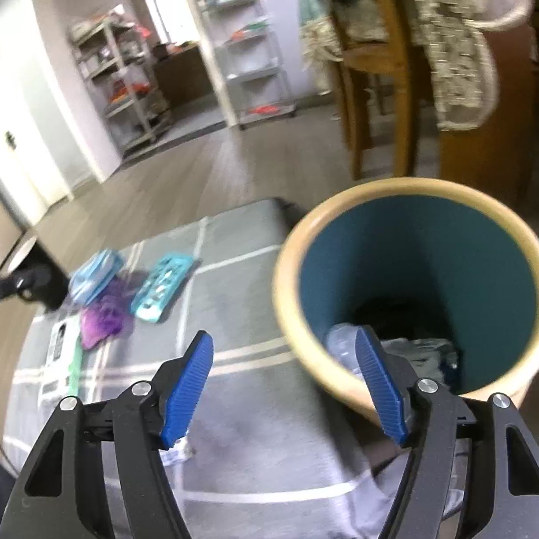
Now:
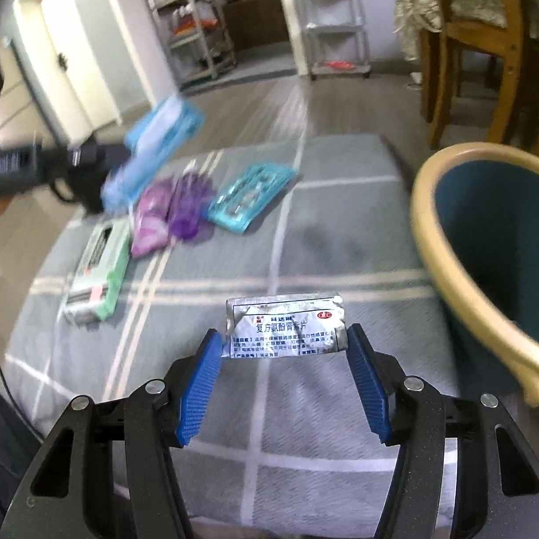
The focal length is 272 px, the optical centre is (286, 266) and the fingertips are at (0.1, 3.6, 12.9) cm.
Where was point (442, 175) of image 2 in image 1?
[314, 237]
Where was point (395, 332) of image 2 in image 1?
[269, 392]
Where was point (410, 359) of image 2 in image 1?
[283, 414]
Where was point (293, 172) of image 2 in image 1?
[194, 258]
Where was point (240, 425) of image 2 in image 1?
[168, 471]
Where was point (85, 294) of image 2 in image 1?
[54, 382]
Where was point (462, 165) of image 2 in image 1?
[343, 215]
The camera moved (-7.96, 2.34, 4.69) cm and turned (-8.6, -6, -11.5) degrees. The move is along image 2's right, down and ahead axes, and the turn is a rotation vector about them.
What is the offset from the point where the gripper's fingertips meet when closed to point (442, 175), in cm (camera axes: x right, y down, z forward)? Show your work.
Match in image 1: (314, 237)
Lens distortion: too large to triangulate
Depth ≈ 21.0 cm
Right of the camera ≈ 14.4 cm
Down from the camera ≈ -8.3 cm
From the fingertips = (right, down, depth) - fingertips = (14.4, -8.3, 21.0) - (0.1, 3.6, 12.9) = (14.3, -11.9, 8.1) cm
Between the fingers? no
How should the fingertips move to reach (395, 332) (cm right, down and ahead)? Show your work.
Match in image 1: (269, 392)
Lens distortion: too large to triangulate
Depth ≈ 16.1 cm
Right of the camera ≈ 7.0 cm
Down from the camera ≈ 4.3 cm
From the fingertips = (right, down, depth) - fingertips = (7.0, 4.3, 16.1) - (0.1, 3.6, 12.9) = (6.9, 0.7, 3.2) cm
Between the fingers? no
